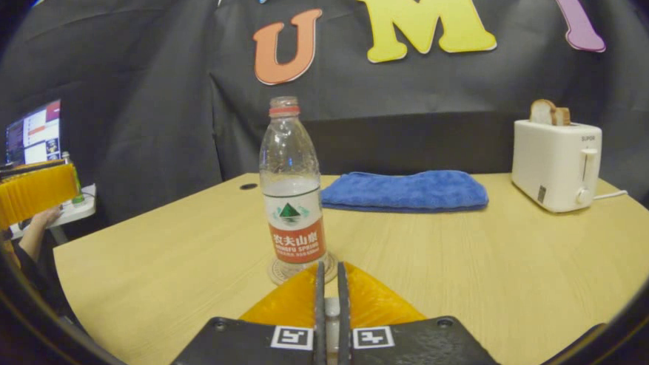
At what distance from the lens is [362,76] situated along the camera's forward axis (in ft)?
2.209

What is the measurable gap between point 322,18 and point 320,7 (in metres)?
0.065

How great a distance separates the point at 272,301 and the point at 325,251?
189 millimetres

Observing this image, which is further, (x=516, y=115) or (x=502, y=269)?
(x=516, y=115)

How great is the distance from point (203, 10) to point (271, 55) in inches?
24.17

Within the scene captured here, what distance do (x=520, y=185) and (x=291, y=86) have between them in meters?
0.803

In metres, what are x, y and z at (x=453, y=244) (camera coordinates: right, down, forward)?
(0.182, 0.101, 0.301)

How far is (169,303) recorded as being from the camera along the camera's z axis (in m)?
0.223

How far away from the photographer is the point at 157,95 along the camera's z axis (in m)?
0.826

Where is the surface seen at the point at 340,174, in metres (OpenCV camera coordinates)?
(0.057, -0.035, 0.841)

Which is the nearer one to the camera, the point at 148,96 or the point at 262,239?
the point at 262,239

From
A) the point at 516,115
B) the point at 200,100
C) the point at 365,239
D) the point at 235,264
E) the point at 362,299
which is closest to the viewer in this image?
the point at 362,299

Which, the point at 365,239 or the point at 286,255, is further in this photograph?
the point at 365,239

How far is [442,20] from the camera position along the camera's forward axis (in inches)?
18.24

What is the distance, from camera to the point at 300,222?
243 millimetres

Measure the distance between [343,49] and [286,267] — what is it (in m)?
0.740

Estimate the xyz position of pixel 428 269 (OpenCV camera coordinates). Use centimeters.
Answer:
(12.7, 12.1, 26.1)

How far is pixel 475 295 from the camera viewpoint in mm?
192

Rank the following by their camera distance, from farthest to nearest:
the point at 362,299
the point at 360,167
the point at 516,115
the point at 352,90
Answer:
the point at 360,167 > the point at 352,90 > the point at 516,115 > the point at 362,299

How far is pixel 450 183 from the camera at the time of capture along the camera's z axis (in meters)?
0.482

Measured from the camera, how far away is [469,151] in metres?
0.578

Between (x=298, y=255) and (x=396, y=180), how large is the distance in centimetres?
39.2

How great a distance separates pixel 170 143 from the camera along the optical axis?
918mm
